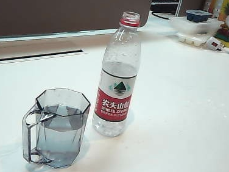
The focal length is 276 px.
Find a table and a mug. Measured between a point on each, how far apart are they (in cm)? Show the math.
Table: pixel (187, 113), depth ≈ 64.4 cm
Mug: pixel (55, 127), depth ≈ 39.4 cm
Gap in the image plane ≈ 27.3 cm
Depth gap = 64.4 - 39.4 = 25.0 cm
Distance = sqrt(gap in the image plane^2 + depth gap^2) = sqrt(27.3^2 + 25.0^2) = 37.0 cm
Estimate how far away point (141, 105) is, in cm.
64.6
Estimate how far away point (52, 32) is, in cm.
97.3
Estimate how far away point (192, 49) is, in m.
1.114
